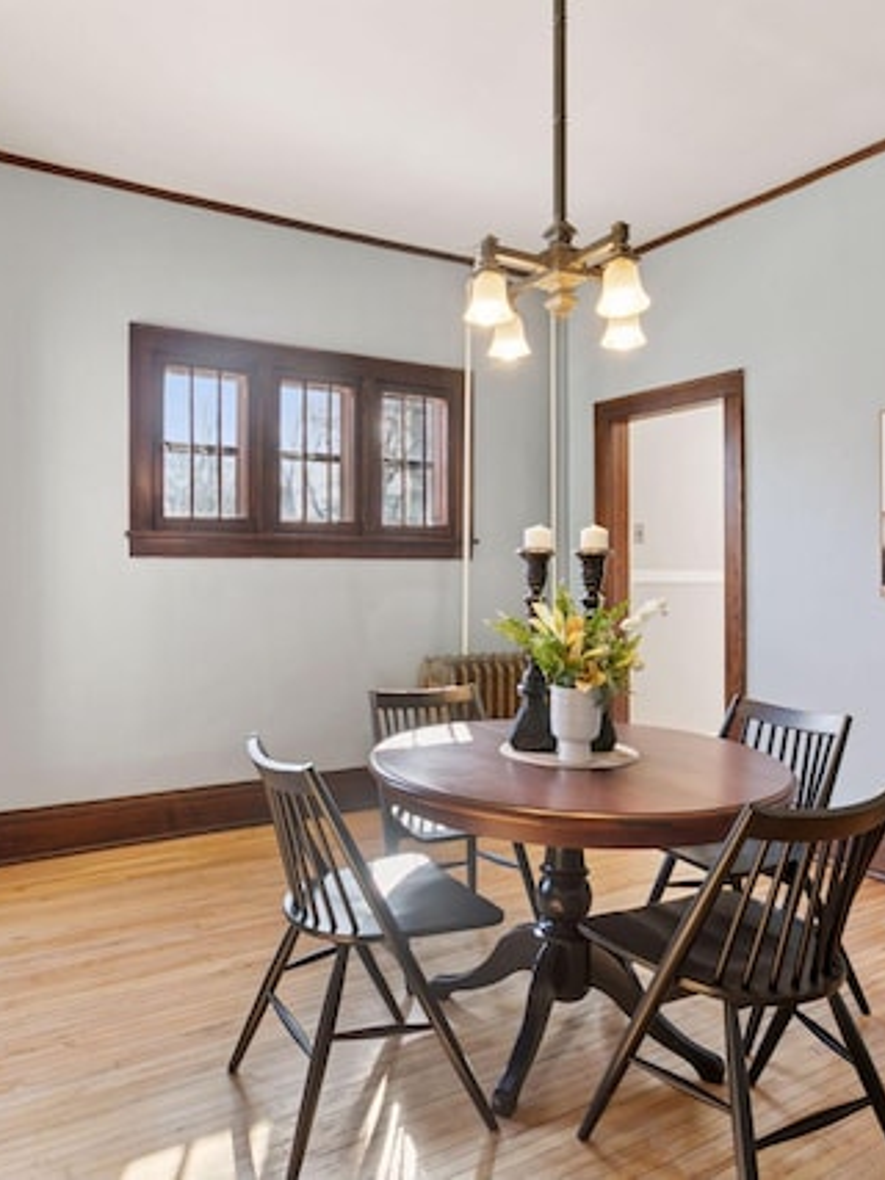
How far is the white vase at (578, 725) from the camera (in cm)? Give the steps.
Edge pixels: (575, 687), (577, 765)
Physical size ~ 19.7 cm
Size in pixels = sqrt((577 - 575)**2 + (765 - 687)**2) = 78 px
Focal length ~ 920 px
Depth = focal length * physical size / size in pixels = 920 * 19.7 / 78 = 232.4 cm
